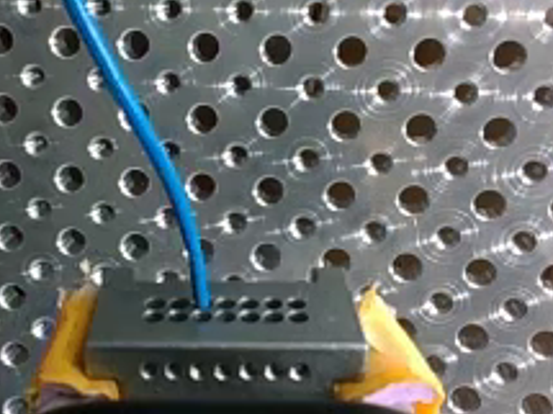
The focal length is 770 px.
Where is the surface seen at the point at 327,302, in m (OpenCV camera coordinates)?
(0.008, 0.015, 0.122)

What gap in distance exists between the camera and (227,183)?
8.78 inches

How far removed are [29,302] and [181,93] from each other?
0.083m

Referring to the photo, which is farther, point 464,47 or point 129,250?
point 129,250

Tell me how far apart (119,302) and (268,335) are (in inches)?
0.98

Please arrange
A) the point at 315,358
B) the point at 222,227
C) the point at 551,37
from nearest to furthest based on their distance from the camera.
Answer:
1. the point at 315,358
2. the point at 551,37
3. the point at 222,227

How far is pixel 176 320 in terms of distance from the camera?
0.392 feet

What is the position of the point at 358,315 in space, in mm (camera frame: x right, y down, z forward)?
(13, 18, 128)

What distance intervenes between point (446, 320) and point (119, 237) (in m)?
0.099

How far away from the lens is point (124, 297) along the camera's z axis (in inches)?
4.83

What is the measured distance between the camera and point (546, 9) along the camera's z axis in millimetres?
203

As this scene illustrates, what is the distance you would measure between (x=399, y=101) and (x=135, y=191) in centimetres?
8.1

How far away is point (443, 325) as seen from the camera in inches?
9.03

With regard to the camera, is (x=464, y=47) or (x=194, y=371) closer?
(x=194, y=371)

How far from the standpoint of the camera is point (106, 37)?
21.4 centimetres

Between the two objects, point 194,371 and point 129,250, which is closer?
point 194,371

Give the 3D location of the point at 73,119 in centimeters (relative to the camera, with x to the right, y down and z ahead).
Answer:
(-6.1, -2.6, 22.7)

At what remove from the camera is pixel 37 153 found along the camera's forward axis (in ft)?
0.741

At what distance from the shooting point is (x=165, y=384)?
114 mm

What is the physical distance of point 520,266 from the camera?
0.222 m

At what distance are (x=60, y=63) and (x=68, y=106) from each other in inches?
0.57

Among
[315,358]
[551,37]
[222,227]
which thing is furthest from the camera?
[222,227]
